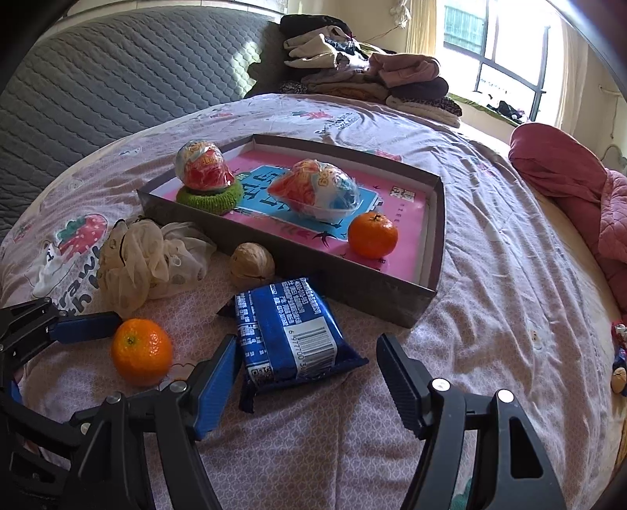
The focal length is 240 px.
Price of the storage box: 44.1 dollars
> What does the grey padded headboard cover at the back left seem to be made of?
quilted fabric
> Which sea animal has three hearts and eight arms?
The octopus has three hearts and eight arms.
> which of the spot at pixel (305,448) and the spot at pixel (480,194) does the camera see from farther away
The spot at pixel (480,194) is deeper.
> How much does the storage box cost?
44.1 dollars
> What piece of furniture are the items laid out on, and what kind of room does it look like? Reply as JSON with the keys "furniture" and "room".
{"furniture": "bed", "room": "bedroom"}
> Pick the farther one: the blue snack packet @ (288,336) or the spot at pixel (500,336).
The spot at pixel (500,336) lies farther out.
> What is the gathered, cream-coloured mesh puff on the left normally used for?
washing the body
